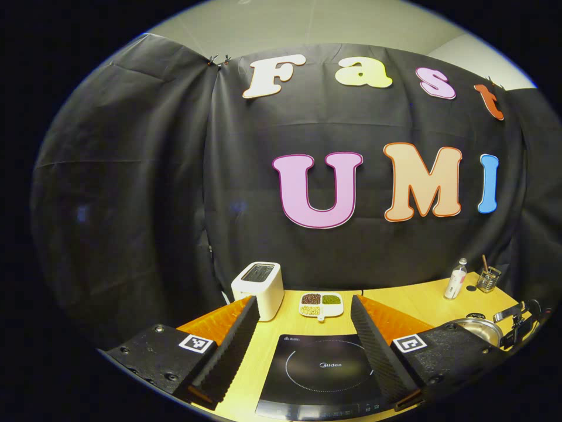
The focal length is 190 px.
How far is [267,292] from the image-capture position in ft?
1.601

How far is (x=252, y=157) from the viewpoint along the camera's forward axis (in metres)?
0.671

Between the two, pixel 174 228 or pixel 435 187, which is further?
pixel 174 228

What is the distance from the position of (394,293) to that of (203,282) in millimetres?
786

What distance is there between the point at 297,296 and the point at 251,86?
0.999 metres

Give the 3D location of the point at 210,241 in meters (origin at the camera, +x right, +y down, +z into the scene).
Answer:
(-0.309, 0.148, 0.763)

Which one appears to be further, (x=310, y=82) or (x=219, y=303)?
(x=219, y=303)

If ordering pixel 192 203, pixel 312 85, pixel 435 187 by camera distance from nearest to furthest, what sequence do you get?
pixel 435 187 → pixel 312 85 → pixel 192 203

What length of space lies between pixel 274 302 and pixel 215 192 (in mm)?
516

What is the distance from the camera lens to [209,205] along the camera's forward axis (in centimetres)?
74.4

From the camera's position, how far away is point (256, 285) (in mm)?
495

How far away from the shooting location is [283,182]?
0.642m

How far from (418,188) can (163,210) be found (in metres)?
0.874

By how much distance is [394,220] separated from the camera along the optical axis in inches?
21.07

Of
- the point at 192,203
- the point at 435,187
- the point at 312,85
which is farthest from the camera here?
the point at 192,203

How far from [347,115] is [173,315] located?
3.430 ft

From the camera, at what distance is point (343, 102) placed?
529 millimetres

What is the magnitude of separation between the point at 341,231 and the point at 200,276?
616 millimetres

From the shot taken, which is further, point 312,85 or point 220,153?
point 220,153

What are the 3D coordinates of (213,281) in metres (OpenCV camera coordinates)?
(-0.316, 0.357, 0.765)

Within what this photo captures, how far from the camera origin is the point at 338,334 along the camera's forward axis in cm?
40.0

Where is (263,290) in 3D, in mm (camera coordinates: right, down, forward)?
(-54, 249, 477)

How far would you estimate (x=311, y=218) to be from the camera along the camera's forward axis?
0.629 m
